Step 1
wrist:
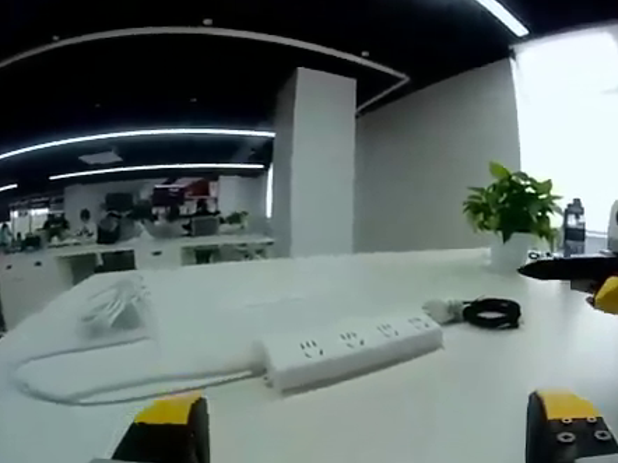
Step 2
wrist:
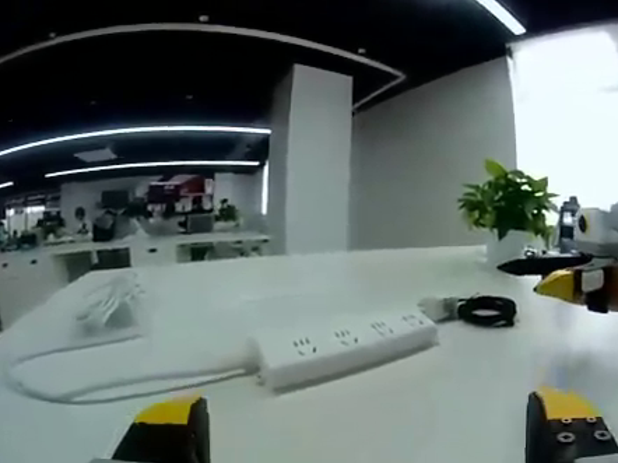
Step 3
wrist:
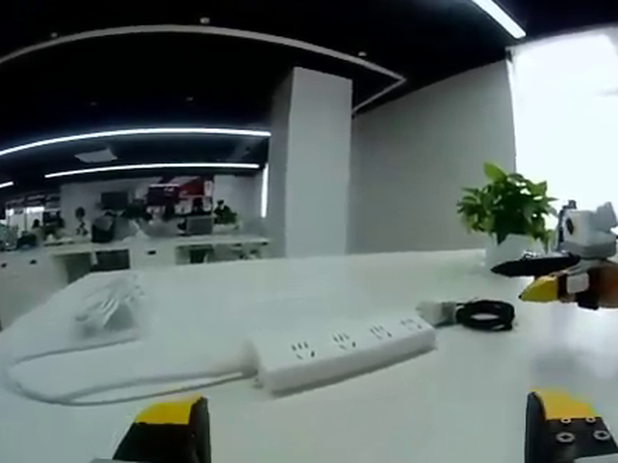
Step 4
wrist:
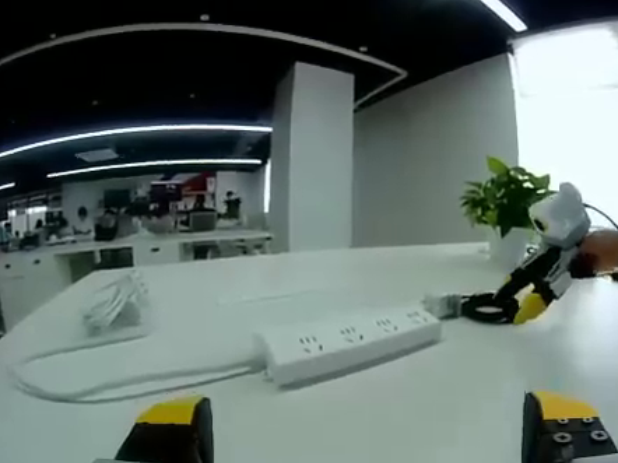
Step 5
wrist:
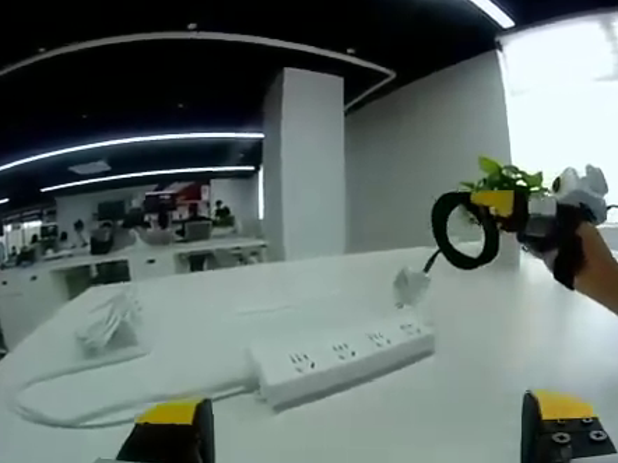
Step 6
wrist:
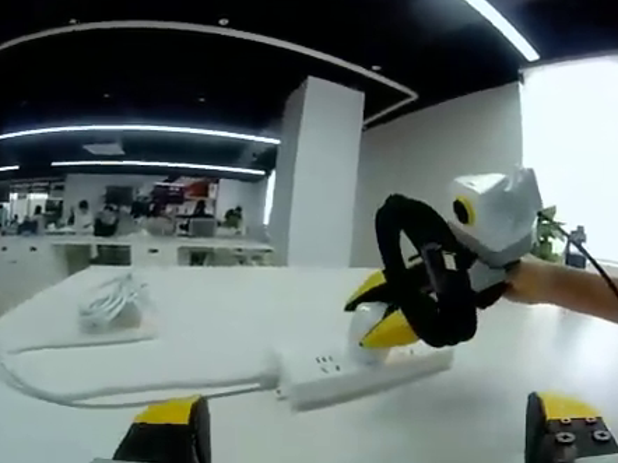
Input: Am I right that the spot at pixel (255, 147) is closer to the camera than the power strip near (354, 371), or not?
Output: no
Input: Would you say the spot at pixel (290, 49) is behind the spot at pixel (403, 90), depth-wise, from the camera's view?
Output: no
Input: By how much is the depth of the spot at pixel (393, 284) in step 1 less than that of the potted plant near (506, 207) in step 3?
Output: 13.3 cm
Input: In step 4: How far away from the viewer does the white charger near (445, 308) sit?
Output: 37.8 cm
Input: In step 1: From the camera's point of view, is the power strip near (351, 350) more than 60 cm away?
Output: no
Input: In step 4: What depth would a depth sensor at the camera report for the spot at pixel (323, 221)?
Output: 307.5 cm
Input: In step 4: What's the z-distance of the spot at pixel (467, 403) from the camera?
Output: 17.5 cm
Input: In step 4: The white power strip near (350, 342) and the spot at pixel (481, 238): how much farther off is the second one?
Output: 205.5 cm
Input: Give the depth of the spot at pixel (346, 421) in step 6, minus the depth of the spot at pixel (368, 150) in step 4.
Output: -372.7 cm
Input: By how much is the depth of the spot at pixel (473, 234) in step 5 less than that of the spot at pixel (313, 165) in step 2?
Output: 65.7 cm
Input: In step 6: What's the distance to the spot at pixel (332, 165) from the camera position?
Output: 296.1 cm
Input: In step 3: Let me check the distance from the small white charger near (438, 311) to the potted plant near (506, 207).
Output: 63.8 cm
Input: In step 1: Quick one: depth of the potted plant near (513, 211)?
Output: 77.2 cm
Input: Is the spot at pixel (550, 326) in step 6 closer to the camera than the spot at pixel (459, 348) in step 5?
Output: no
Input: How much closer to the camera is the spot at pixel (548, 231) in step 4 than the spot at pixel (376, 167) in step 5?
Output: 328.2 cm
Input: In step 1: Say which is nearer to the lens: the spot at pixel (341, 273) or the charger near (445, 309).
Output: the charger near (445, 309)
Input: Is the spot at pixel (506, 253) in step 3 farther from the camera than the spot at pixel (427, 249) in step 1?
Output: no
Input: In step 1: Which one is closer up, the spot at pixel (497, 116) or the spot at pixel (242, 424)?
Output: the spot at pixel (242, 424)
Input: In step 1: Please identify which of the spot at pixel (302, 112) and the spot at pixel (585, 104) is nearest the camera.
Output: the spot at pixel (585, 104)
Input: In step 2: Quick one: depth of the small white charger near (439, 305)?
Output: 37.1 cm
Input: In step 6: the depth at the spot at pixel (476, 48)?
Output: 203.3 cm
